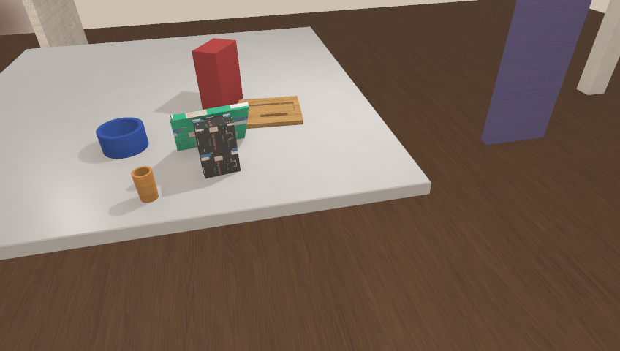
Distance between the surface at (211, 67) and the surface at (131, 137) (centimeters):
24.4cm
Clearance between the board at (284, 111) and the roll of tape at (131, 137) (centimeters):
19.8cm
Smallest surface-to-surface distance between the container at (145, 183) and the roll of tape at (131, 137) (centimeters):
14.4cm
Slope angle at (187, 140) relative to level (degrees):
52 deg
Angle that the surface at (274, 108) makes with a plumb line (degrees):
86 deg
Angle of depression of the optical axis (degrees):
35 deg
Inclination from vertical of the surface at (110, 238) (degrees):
0 deg
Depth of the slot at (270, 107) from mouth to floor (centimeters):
0.4cm
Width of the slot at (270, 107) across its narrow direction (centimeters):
4.9cm
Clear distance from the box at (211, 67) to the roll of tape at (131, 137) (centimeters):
16.5cm
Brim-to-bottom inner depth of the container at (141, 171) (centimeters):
5.3cm
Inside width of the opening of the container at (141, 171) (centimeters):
2.6cm
